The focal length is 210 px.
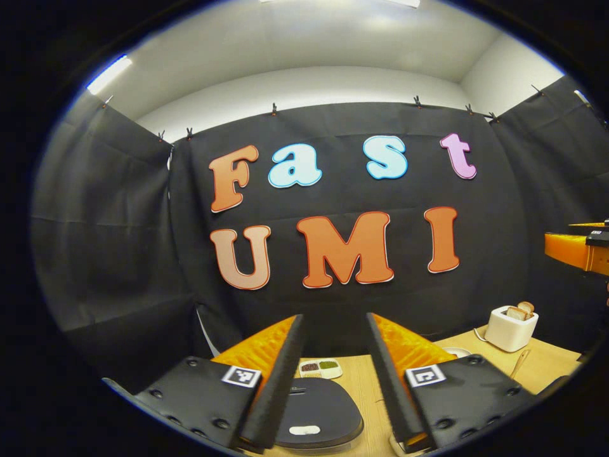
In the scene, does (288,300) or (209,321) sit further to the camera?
(209,321)

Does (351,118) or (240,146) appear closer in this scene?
(351,118)

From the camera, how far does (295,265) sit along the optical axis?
781mm

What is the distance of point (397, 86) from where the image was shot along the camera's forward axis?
2.794 feet

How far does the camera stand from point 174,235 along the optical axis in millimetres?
906

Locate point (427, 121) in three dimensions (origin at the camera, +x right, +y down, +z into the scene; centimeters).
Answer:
(55.2, -57.9, 69.3)

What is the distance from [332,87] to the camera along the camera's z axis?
917 millimetres

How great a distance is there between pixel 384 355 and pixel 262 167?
87.2cm

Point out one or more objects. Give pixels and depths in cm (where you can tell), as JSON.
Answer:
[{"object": "table", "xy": [368, 387]}, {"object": "small divided dish", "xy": [320, 367], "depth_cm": 61.3}, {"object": "white toaster", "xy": [512, 328]}, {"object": "rice cooker", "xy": [314, 416]}]

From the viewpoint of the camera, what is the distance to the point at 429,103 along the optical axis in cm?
81.5

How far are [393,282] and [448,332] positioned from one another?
44.7cm

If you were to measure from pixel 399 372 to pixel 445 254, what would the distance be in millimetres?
815

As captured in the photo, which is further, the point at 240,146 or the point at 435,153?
the point at 240,146

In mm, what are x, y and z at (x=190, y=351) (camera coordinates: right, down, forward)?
(-625, 709, 743)

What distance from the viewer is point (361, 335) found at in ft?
2.385

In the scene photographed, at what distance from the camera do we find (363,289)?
72.8 cm

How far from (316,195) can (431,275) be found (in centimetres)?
59.2

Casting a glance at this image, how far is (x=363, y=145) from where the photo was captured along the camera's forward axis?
0.744 metres
